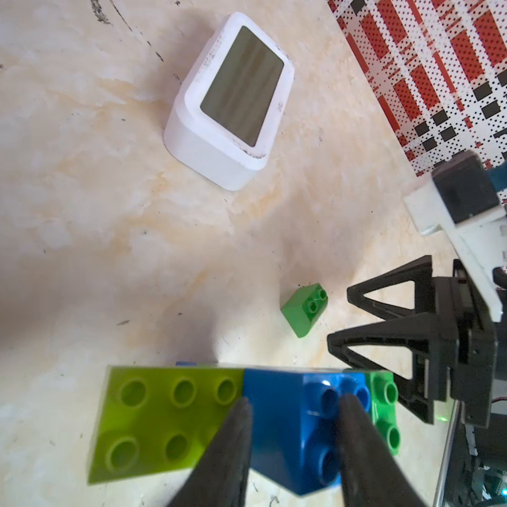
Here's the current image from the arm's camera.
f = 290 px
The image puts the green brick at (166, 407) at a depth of ninety-five millimetres.
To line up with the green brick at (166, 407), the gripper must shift left.
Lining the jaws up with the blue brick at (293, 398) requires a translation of zero millimetres right and seven millimetres up.
